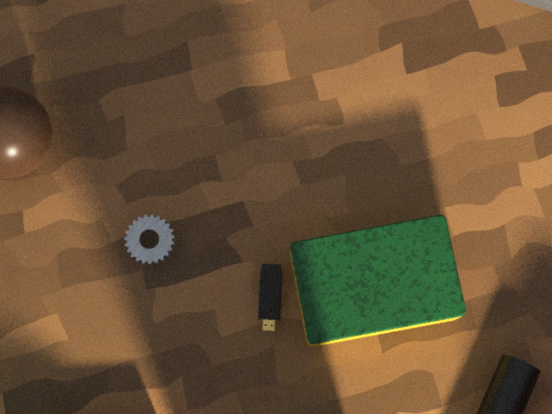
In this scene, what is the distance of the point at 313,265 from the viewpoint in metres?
0.632

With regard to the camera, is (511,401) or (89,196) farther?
(89,196)

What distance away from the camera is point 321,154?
67.9cm

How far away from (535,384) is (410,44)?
228 millimetres

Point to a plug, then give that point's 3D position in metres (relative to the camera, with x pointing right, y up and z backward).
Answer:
(270,296), at (-0.003, -0.055, -0.654)

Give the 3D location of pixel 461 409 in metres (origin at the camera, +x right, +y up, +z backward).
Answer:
(0.113, -0.123, -0.650)

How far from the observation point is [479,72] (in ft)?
2.259

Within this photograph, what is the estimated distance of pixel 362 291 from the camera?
0.629 meters

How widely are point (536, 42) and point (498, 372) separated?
8.48 inches

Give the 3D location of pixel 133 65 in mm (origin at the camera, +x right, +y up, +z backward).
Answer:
(-92, 91, -690)

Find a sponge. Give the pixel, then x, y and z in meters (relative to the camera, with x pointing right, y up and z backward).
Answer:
(377, 280), at (0.060, -0.044, -0.630)

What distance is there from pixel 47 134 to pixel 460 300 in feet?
0.873

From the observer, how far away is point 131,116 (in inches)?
26.94

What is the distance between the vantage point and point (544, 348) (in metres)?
0.656

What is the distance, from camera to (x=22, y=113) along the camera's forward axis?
2.074 feet

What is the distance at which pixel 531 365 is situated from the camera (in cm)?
63.0

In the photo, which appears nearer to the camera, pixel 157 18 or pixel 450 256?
pixel 450 256

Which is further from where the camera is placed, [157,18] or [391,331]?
[157,18]

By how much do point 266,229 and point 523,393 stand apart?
0.184 metres
